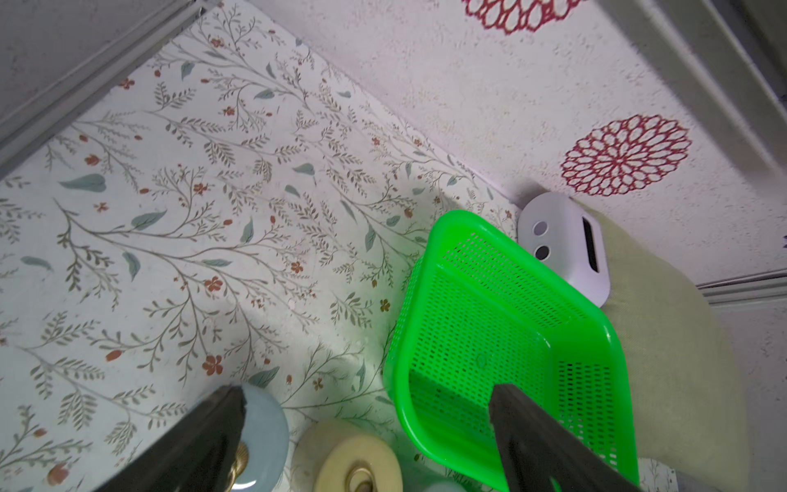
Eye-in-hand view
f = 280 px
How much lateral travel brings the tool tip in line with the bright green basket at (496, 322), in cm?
right: 20
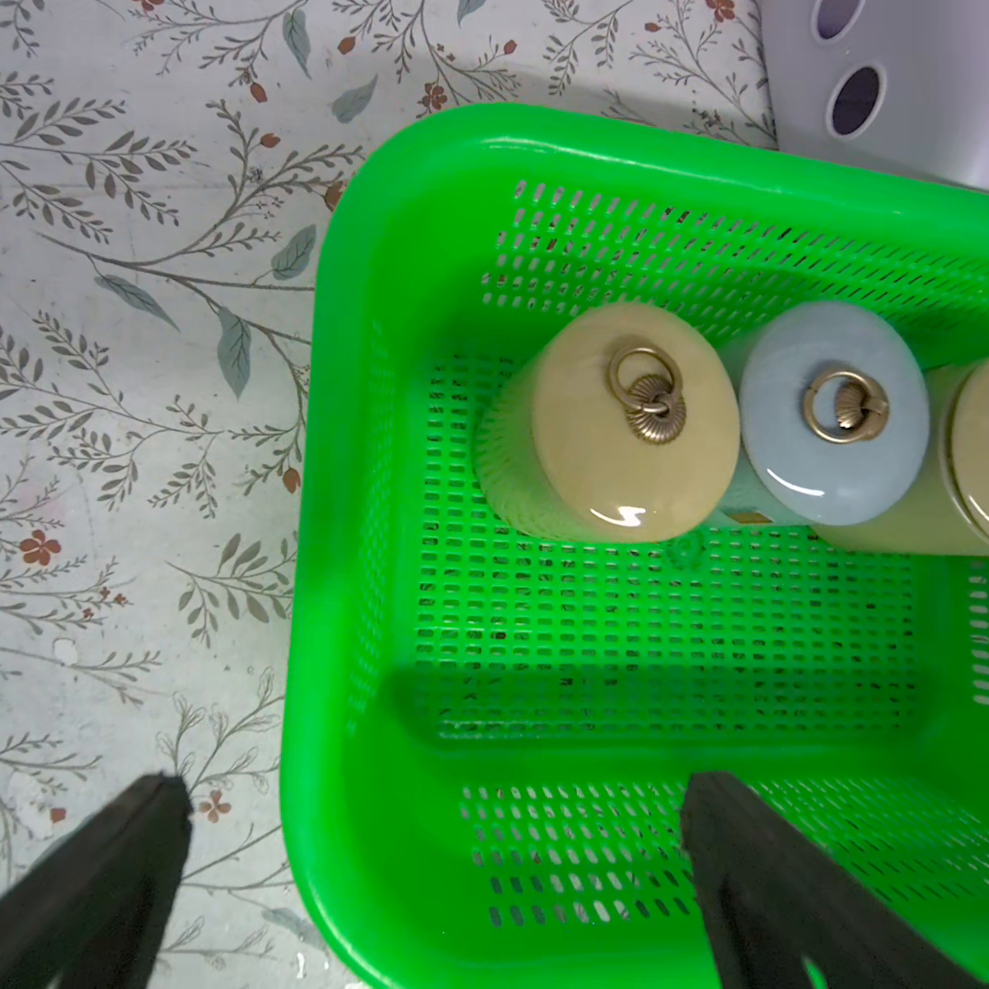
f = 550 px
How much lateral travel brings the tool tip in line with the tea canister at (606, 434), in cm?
right: 5
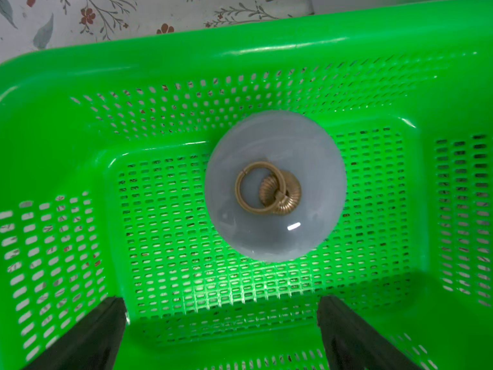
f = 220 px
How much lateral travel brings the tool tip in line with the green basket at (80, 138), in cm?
left: 11
